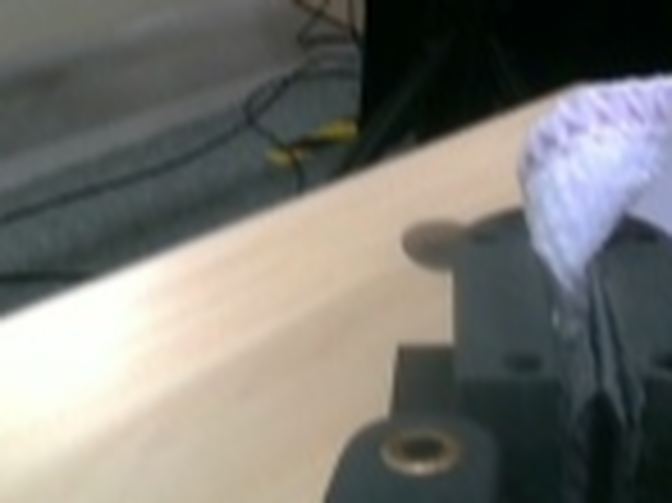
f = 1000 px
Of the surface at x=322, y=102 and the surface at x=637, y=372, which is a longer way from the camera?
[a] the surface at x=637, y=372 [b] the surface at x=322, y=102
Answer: [b]
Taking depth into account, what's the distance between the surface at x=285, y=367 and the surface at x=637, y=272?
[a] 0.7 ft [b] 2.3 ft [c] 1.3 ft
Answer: [c]
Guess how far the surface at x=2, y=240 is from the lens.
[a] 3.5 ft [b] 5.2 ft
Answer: [b]
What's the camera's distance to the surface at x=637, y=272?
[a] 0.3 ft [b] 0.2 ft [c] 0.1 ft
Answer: [a]
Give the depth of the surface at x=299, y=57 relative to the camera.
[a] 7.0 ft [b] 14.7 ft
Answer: [a]
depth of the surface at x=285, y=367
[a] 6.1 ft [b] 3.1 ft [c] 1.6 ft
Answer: [c]
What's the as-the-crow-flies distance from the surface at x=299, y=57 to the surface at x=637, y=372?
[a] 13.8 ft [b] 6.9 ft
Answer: [b]
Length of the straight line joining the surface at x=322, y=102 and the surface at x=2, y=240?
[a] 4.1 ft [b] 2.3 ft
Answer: [b]
